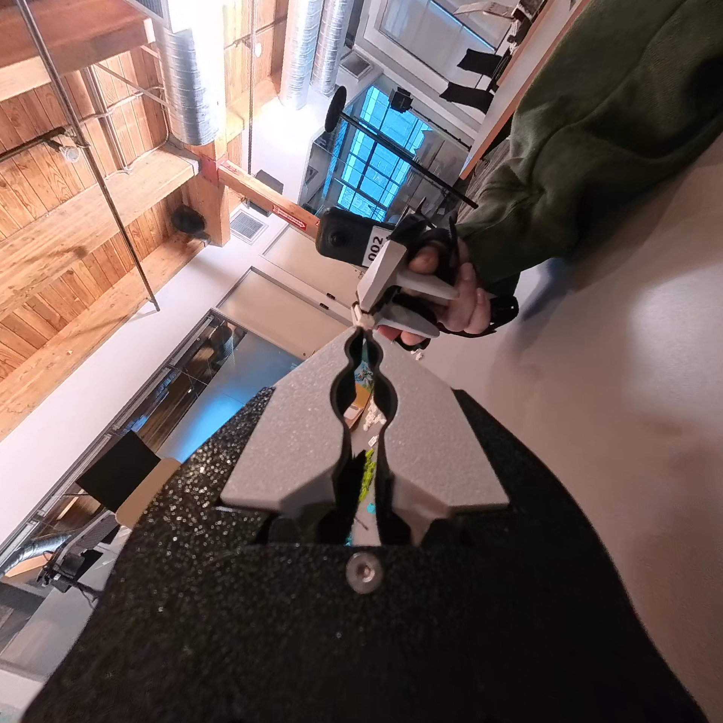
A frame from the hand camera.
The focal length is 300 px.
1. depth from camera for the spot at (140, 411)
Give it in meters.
3.578 m
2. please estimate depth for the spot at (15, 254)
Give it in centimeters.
244.4 cm
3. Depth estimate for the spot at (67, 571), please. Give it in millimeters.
1276 mm
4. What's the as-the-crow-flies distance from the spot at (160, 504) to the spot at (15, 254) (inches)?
147.3 in
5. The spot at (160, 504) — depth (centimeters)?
6.3 cm
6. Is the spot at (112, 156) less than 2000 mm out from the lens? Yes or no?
No
